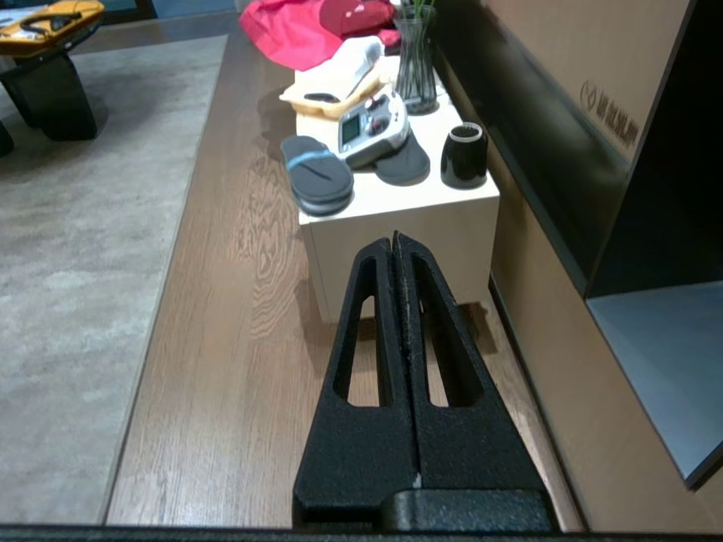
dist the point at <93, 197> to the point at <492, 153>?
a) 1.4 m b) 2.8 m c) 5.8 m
a
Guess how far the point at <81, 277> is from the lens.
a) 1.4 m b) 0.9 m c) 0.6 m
a
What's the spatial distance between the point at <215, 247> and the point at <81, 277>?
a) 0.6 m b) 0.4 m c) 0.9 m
b
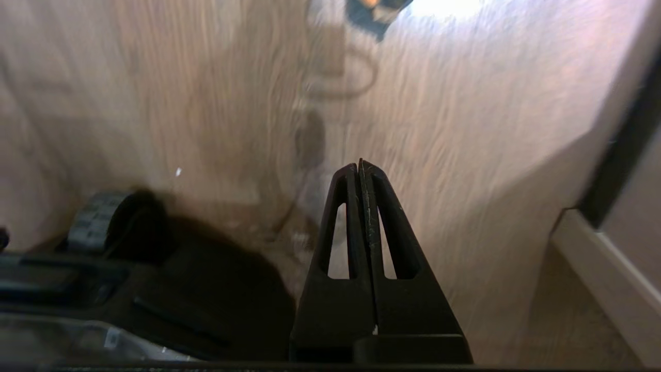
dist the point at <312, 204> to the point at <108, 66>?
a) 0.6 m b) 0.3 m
b
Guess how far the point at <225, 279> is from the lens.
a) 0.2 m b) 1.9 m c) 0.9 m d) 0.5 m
d
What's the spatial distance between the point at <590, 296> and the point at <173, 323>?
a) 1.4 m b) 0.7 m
b
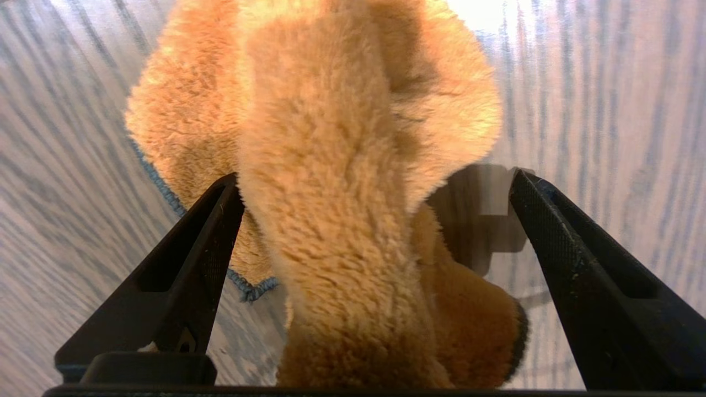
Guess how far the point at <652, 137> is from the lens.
0.1 m.
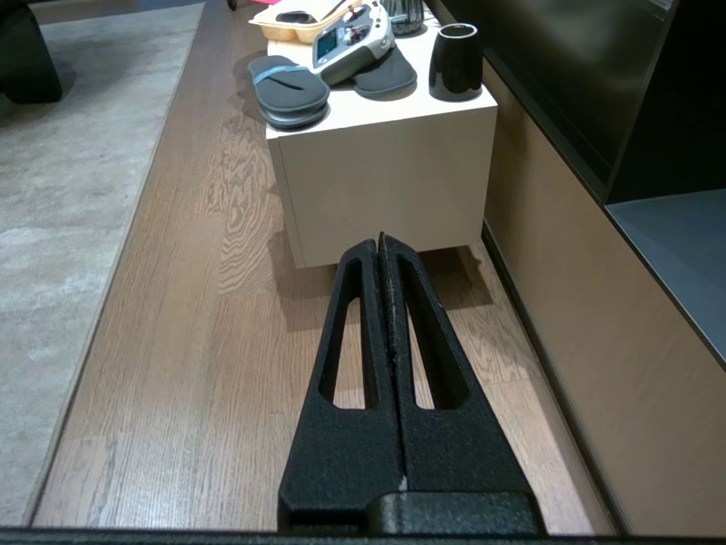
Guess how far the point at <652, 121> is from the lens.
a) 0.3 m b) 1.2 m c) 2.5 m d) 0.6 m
d
